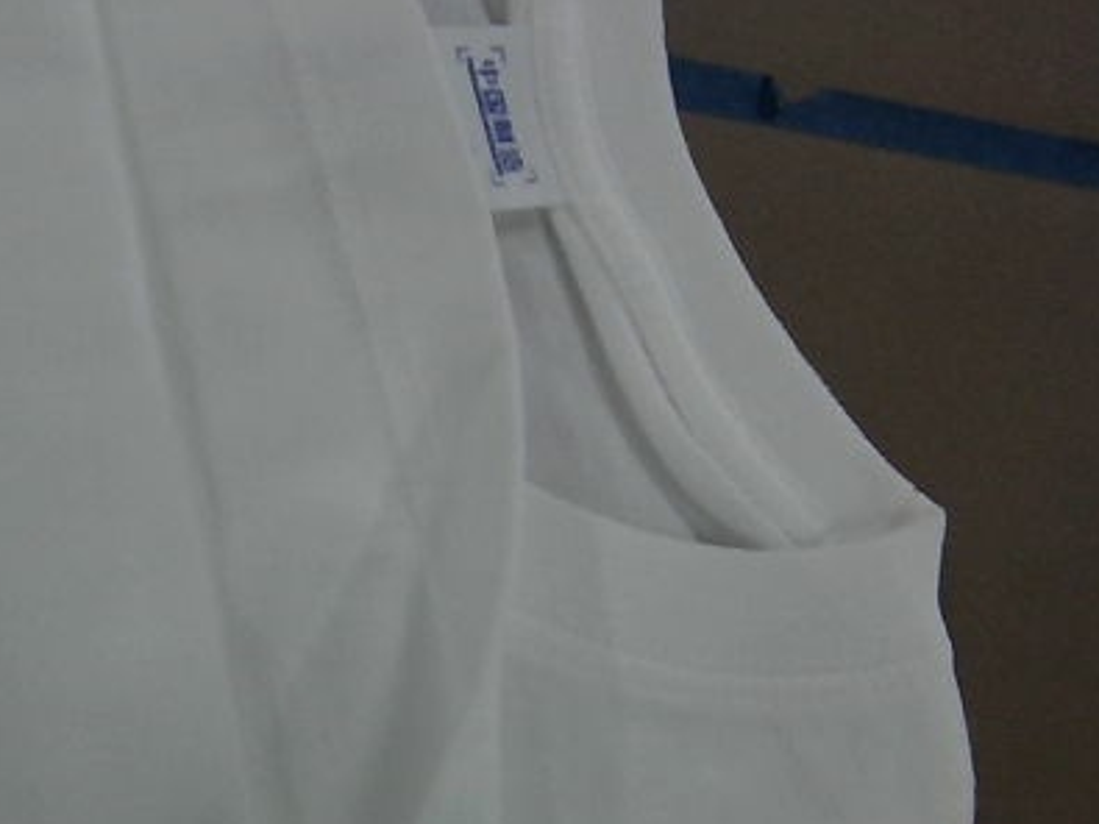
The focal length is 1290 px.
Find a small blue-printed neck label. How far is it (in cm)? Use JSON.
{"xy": [491, 73], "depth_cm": 20.8}
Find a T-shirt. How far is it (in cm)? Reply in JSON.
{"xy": [229, 630], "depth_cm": 17.7}
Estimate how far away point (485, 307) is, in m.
0.20
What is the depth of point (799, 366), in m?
0.22
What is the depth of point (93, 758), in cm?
16.6
